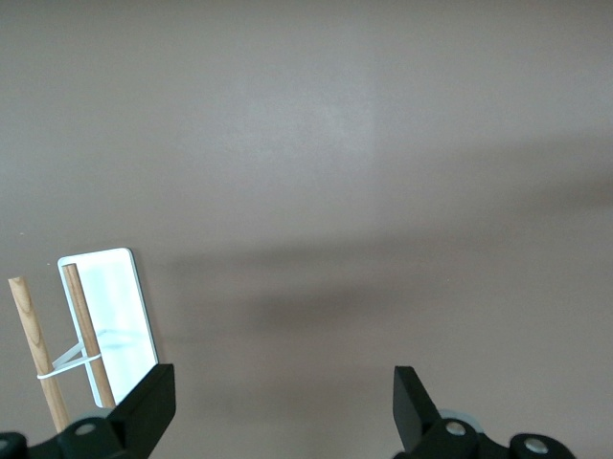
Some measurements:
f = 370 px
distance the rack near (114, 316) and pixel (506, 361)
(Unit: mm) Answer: About 599 millimeters.
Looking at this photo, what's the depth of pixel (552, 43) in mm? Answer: Pixel (552, 43) sits about 491 millimeters away.
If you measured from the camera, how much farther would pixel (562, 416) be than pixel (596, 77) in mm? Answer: Just about 84 millimeters.
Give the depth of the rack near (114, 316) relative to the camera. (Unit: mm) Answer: 551 millimeters, roughly.
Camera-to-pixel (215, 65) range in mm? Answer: Roughly 494 millimeters from the viewpoint.
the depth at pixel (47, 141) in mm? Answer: It's about 509 millimeters away.
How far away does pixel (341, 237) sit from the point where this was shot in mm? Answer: Estimated at 533 millimeters.
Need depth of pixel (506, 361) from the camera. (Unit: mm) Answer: That's 567 millimeters.
